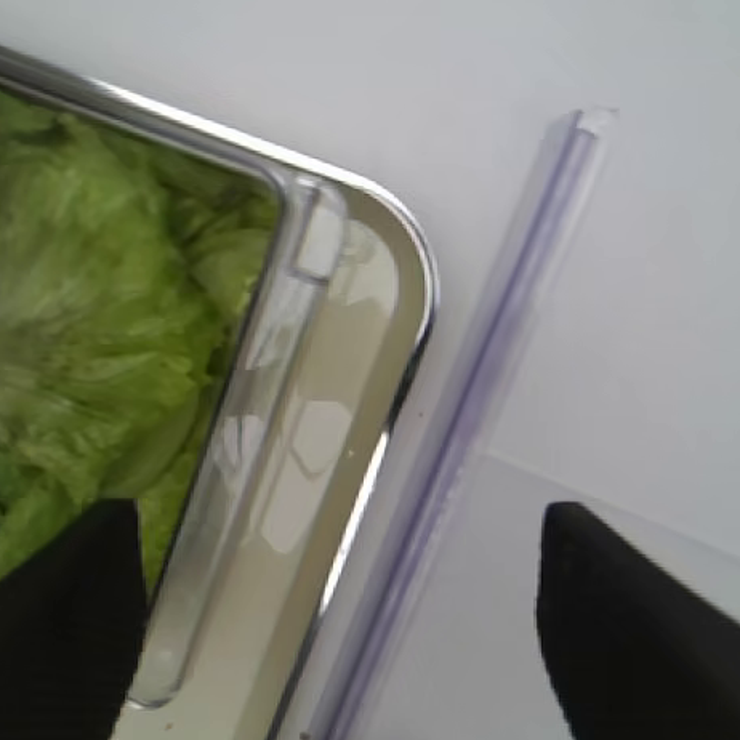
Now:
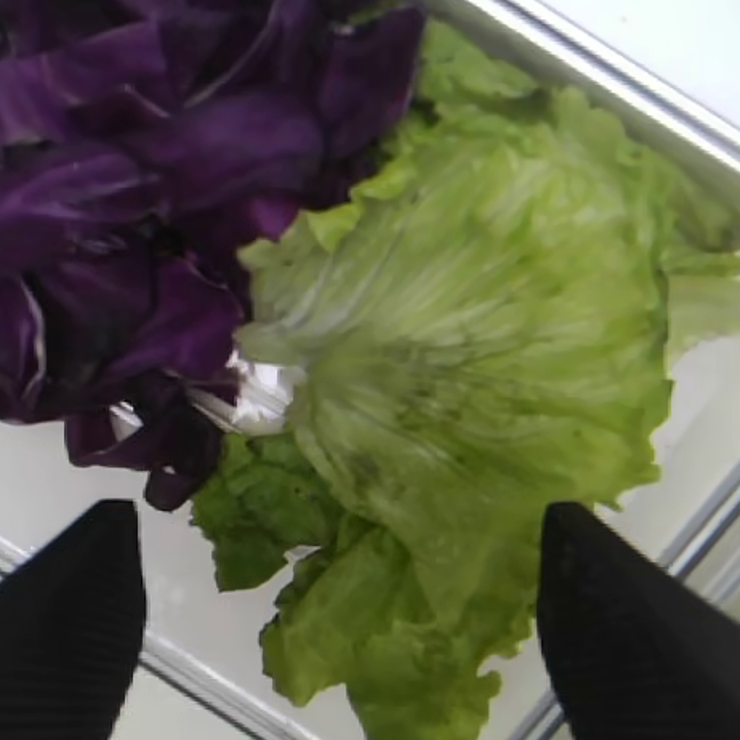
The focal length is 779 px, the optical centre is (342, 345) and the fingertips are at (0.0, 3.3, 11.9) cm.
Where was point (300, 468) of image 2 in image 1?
[4, 445]
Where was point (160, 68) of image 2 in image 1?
out of view
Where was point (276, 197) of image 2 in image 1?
out of view
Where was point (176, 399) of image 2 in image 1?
out of view
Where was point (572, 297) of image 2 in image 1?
[129, 263]
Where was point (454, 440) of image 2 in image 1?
[74, 389]
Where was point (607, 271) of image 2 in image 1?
[141, 238]
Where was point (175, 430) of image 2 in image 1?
out of view
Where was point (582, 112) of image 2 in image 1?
[86, 129]
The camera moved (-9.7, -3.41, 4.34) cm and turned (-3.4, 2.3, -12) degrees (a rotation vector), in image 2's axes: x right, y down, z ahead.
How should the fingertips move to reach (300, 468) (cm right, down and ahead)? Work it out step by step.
In image 1: (4, 445)
Lens distortion: small
Without the rotation = (4, 445) rotated by (3.4, -2.3, 12) degrees = (-41, 323)
Shift in x = -41 - 300 = -341 px
Pixels from centre = -41 - 342 = -383 px
Depth = (focal length * move right - pixels from centre * move ahead) / shift = (779 * (-9.7) - (-383) * 4.34) / (-341) = (-7556.3 - (-1662.22)) / (-341) = -5894.08 / (-341) = 17.3 cm
Right of the camera = (x - centre x) * depth / focal length = (300 - 342) * 17.3 / 779 = -0.9 cm
Down from the camera = (y - centre y) * depth / focal length = (468 - 345) * 17.3 / 779 = 2.7 cm
From the fingertips = (right, down, depth) - fingertips = (-0.9, 2.7, 17.3) - (0.0, 3.3, 11.9) = (-0.9, -0.6, 5.4) cm
If I closed now, would that point be between the fingertips? no
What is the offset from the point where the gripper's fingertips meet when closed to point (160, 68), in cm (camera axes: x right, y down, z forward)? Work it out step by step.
In image 1: out of view, so can't triangulate
Depth: about 14.3 cm
Right of the camera = (x - centre x) * depth / focal length = (160 - 342) * 14.3 / 779 = -3.3 cm
Down from the camera = (y - centre y) * depth / focal length = (68 - 345) * 14.3 / 779 = -5.1 cm
From the fingertips = (right, down, depth) - fingertips = (-3.3, -5.1, 14.3) - (0.0, 3.3, 11.9) = (-3.3, -8.4, 2.4) cm
If I closed now, would that point be between the fingertips? no
